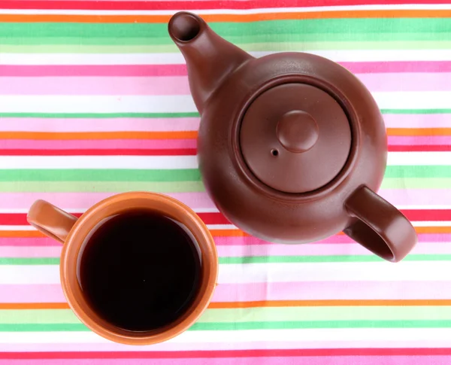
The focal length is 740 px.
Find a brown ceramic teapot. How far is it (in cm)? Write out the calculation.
Pixel: (290, 145)
Endpoints: (171, 19), (401, 258)
Span in pixels = √((401 - 171)² + (258 - 19)²) = 332 px
Physical span ≈ 19.0 cm
Depth = focal length × physical span / span in pixels = 740 × 19.0 / 332 = 42.3 cm
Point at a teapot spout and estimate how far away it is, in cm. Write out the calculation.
Pixel: (204, 55)
Endpoints: (183, 11), (218, 86)
Span in pixels = √((218 - 183)² + (86 - 11)²) = 83 px
Physical span ≈ 4.9 cm
Depth = focal length × physical span / span in pixels = 740 × 4.9 / 83 = 43.7 cm
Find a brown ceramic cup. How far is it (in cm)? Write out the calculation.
Pixel: (89, 222)
Endpoints: (27, 216), (210, 296)
Span in pixels = √((210 - 27)² + (296 - 216)²) = 200 px
Physical span ≈ 11.6 cm
Depth = focal length × physical span / span in pixels = 740 × 11.6 / 200 = 42.9 cm
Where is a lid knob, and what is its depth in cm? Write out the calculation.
Pixel: (297, 131)
Endpoints: (286, 113), (307, 150)
Span in pixels = √((307 - 286)² + (150 - 113)²) = 43 px
Physical span ≈ 2.2 cm
Depth = focal length × physical span / span in pixels = 740 × 2.2 / 43 = 37.9 cm
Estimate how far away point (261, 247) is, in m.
0.53
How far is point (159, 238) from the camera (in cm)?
46.9
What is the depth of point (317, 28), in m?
0.54
